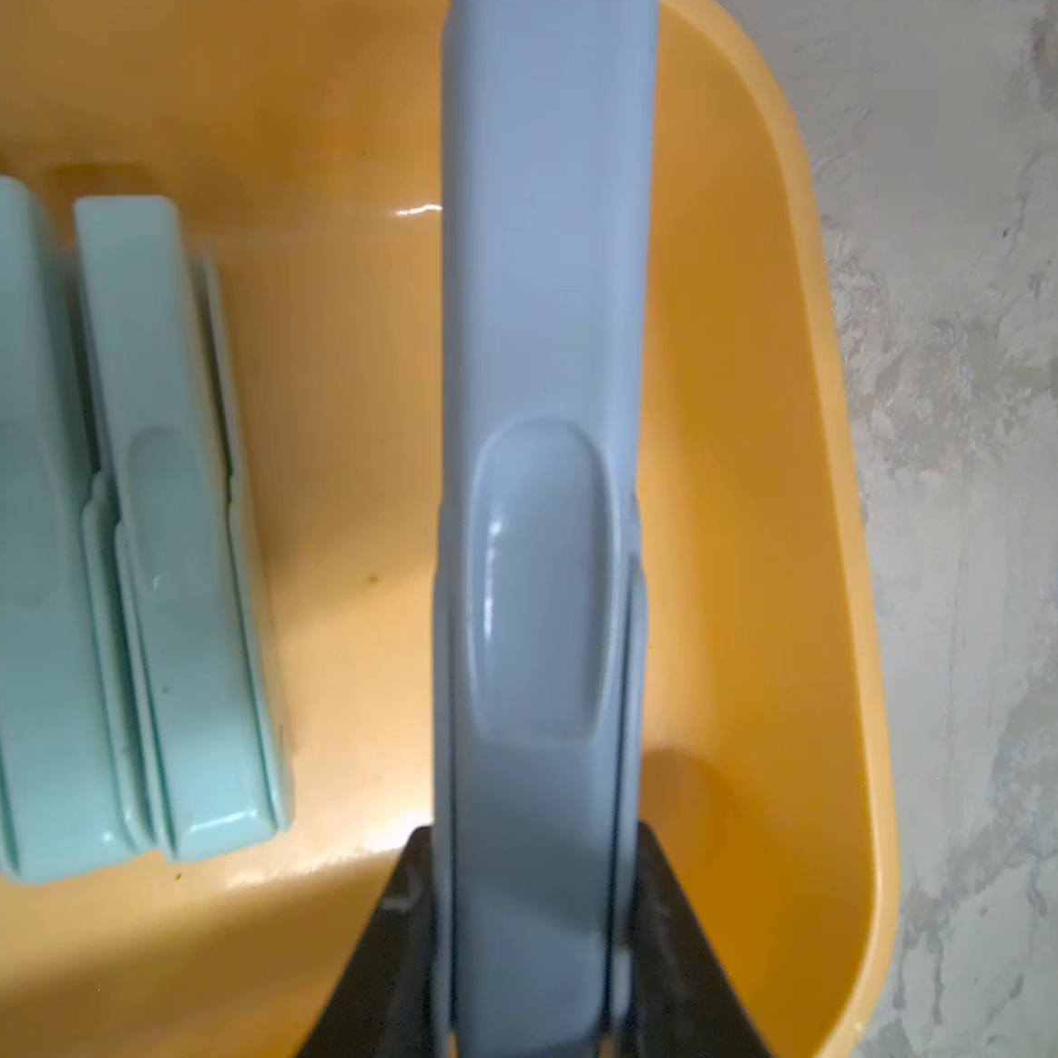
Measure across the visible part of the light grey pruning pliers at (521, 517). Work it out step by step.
Actual size ≈ 2.1 cm
Edge pixels: (441, 516), (639, 520)
Size in the image = √((639 − 441)² + (520 − 516)²) = 198 px
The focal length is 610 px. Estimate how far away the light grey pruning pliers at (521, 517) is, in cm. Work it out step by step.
Depth = focal length × actual size ÷ size in the image = 610 × 2.1 ÷ 198 = 6.5 cm
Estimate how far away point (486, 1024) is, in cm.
7.0
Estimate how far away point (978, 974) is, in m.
0.244
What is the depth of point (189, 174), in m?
0.150
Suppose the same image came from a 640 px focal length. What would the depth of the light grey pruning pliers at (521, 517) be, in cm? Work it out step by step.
Depth = focal length × actual size ÷ size in the image = 640 × 2.1 ÷ 198 = 6.8 cm
